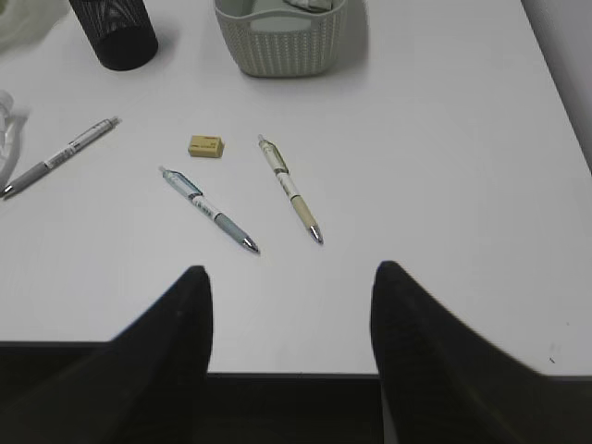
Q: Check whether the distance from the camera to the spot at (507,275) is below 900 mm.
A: Yes
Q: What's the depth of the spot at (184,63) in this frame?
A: Roughly 570 mm from the viewpoint.
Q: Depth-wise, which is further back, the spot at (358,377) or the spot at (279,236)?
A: The spot at (279,236), by depth.
